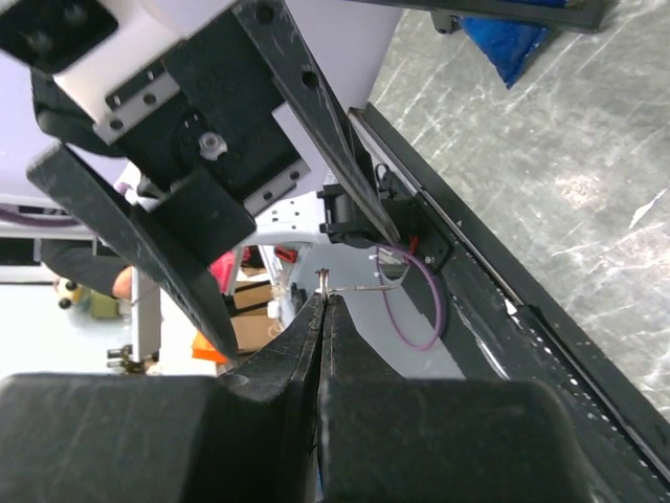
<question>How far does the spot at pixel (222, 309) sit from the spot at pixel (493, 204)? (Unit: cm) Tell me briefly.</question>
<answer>Approximately 38.8 centimetres.</answer>
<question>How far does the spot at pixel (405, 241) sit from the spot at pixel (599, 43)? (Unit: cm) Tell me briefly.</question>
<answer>Approximately 32.7 centimetres.</answer>
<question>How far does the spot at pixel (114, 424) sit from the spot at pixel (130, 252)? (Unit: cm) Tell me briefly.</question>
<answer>Approximately 17.7 centimetres.</answer>
